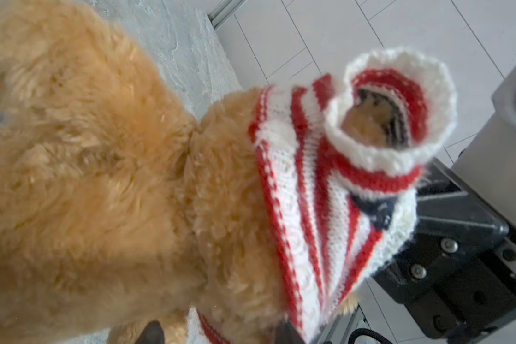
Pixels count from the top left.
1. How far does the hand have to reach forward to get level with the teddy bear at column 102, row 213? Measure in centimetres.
Close to 2.3cm.
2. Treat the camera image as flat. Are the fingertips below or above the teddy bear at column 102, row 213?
The fingertips appear below the teddy bear at column 102, row 213 in the camera image.
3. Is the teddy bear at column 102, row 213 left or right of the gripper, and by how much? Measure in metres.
Approximately 0.037m to the left.
